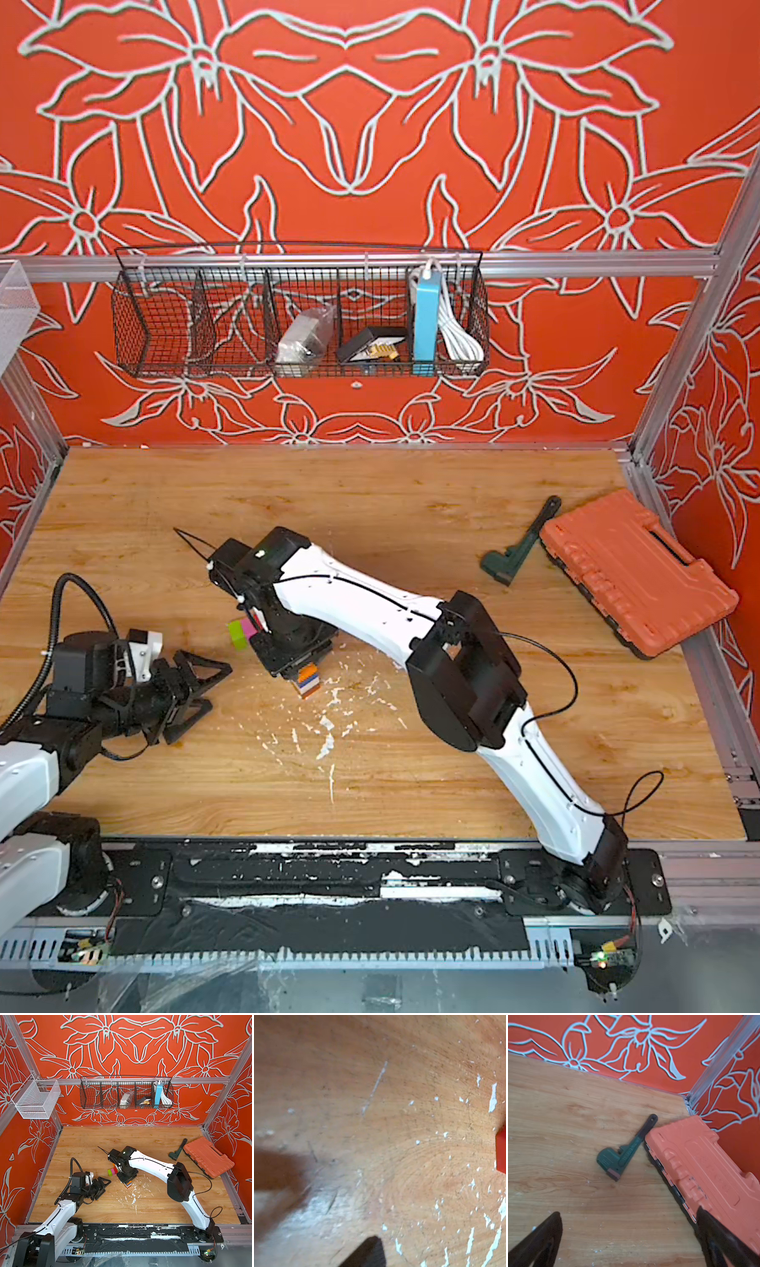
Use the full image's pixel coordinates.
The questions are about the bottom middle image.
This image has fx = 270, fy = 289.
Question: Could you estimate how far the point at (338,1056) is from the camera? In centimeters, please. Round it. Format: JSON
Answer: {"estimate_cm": 11}

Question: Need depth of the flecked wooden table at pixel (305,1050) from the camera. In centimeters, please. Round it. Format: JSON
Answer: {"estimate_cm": 10}

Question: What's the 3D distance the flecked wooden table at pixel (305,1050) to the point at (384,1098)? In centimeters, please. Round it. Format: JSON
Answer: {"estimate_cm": 4}

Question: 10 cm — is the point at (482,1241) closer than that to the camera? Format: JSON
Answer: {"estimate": false}

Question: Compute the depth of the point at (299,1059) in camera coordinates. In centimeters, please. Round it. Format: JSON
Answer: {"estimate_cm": 10}

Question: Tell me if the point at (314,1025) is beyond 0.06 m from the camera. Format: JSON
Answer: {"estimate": true}

